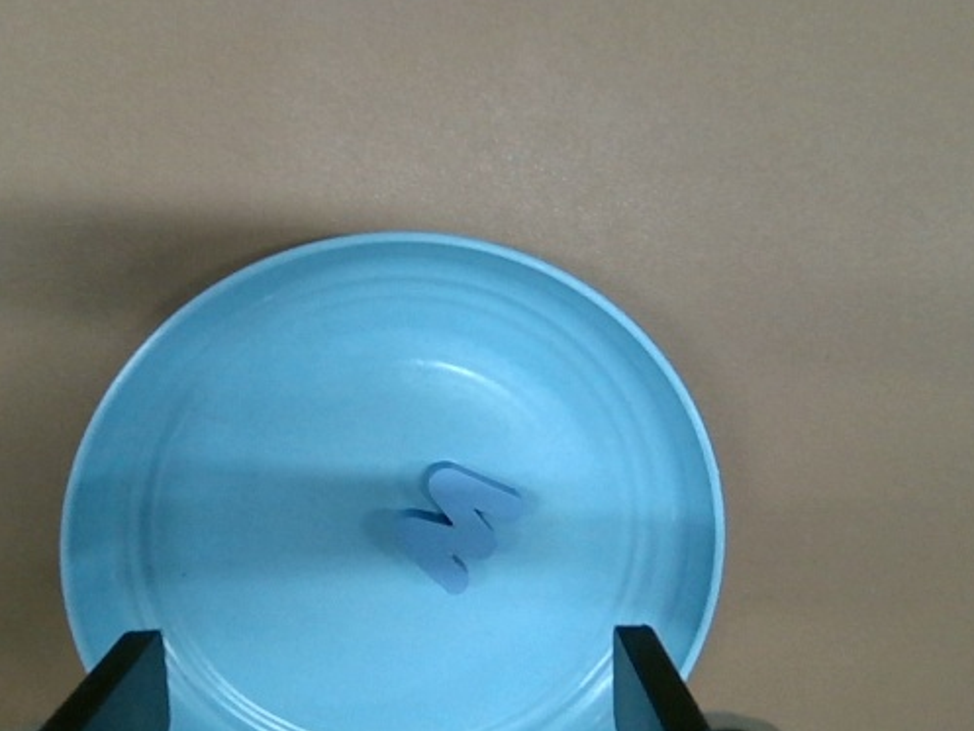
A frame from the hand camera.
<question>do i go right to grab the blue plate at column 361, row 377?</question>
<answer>no</answer>
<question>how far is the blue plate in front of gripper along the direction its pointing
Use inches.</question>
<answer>Roughly 3.0 inches ahead of the tips.</answer>
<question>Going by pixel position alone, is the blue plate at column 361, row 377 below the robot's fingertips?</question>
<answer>No.</answer>
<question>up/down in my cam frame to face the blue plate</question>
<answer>Head up to aim at the blue plate.</answer>
